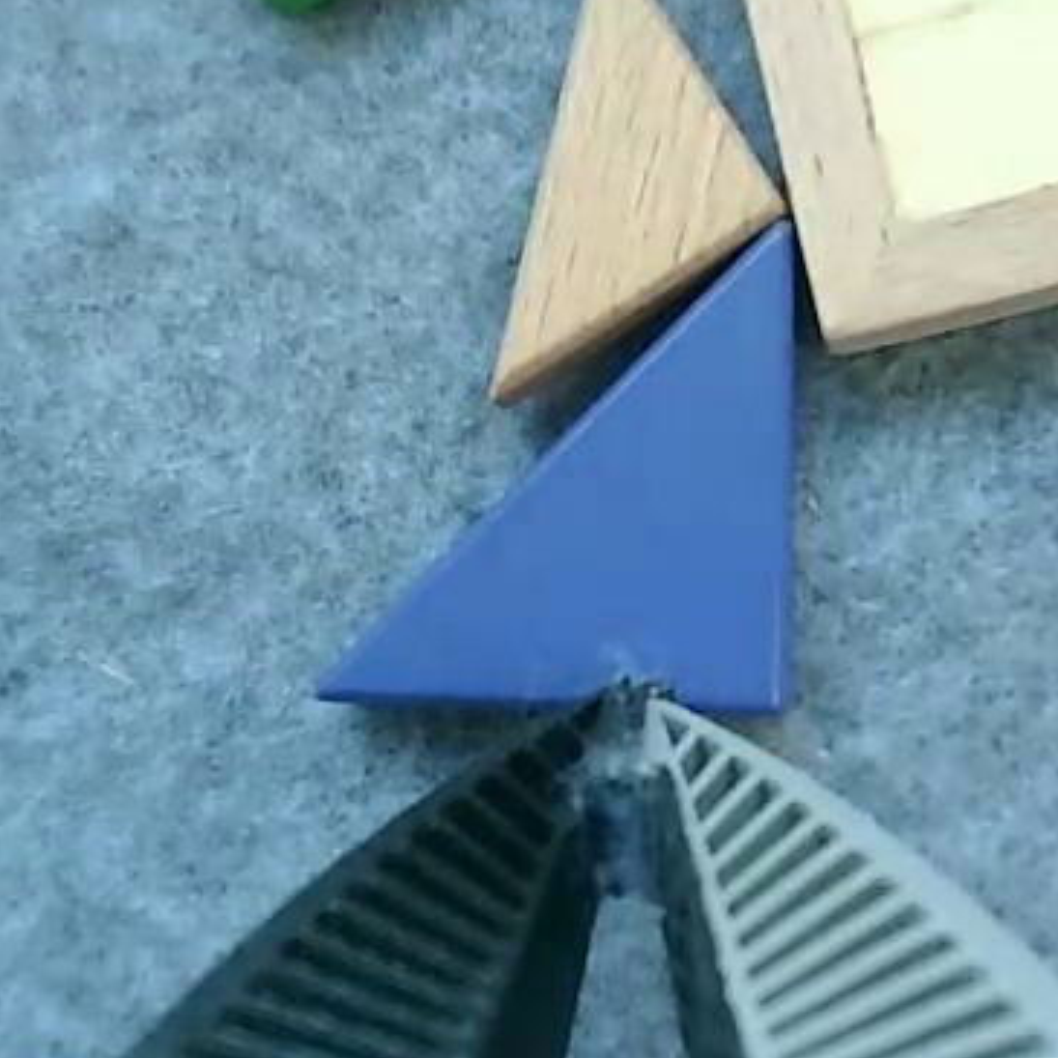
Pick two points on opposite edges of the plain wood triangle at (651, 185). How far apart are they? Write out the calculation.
True size ≈ 2.3 cm
Edges: (546, 161), (780, 216)
Apparent size = √((780 - 546)² + (216 - 161)²) = 240 px
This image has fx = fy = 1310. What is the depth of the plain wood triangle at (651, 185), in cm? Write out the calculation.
Distance = focal length · true size / apparent size = 1310 · 2.3 / 240 = 12.6 cm
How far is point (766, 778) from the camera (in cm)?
10.5
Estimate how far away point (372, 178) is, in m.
0.138
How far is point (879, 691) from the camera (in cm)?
12.7
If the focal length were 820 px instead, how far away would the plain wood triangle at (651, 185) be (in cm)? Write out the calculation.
Distance = focal length · true size / apparent size = 820 · 2.3 / 240 = 7.9 cm
